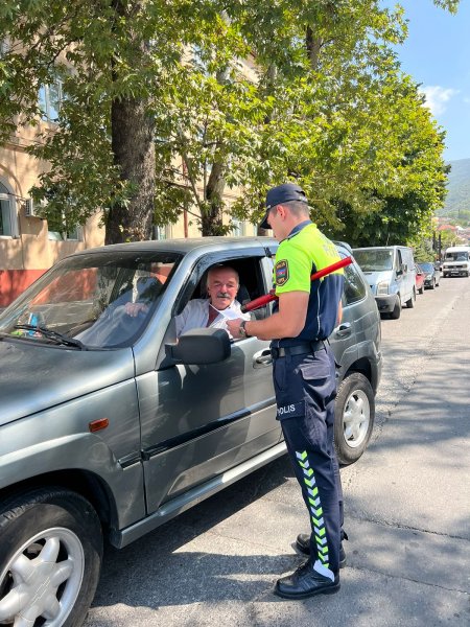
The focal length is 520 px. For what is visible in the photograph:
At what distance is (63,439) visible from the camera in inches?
82.7

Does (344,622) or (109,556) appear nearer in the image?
(344,622)

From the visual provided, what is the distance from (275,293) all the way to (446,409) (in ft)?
12.9

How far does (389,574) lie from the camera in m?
2.78

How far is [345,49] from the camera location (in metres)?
15.3

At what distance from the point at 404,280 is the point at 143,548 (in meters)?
13.0

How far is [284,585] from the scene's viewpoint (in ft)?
8.52

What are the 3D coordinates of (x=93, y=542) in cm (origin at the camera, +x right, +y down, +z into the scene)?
(-62, 101, 228)

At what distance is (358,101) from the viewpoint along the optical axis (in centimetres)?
1505

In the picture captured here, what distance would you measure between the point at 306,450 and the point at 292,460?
4.8 inches

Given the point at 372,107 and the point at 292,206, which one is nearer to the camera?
the point at 292,206

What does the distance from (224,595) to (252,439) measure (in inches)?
34.5

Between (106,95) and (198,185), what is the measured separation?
8796 mm

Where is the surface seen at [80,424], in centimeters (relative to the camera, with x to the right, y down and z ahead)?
(-65, 47, 219)

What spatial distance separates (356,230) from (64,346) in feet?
75.2

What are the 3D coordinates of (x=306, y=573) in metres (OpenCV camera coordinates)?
(0.36, 1.31, 2.63)

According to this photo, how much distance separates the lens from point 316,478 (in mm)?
2566

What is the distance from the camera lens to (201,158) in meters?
8.57

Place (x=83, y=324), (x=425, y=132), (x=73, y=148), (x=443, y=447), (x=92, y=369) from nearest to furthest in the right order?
(x=92, y=369) < (x=83, y=324) < (x=443, y=447) < (x=73, y=148) < (x=425, y=132)

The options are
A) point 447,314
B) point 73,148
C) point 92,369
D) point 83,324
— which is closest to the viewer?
point 92,369

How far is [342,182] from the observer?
1412 centimetres

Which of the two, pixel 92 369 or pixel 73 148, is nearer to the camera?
pixel 92 369

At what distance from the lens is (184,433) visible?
269 centimetres
